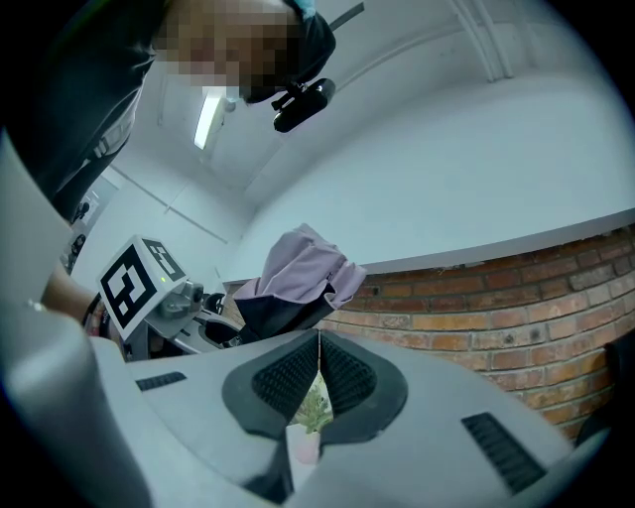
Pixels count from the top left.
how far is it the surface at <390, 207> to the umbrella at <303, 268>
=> 22.0 inches
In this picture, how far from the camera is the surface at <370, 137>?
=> 41.0 inches
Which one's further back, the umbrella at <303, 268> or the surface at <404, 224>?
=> The surface at <404, 224>
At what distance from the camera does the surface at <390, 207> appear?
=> 22.0 inches
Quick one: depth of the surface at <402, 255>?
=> 16.8 inches
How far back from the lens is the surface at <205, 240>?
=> 89.8 inches
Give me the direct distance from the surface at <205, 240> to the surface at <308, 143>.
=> 90.5 inches
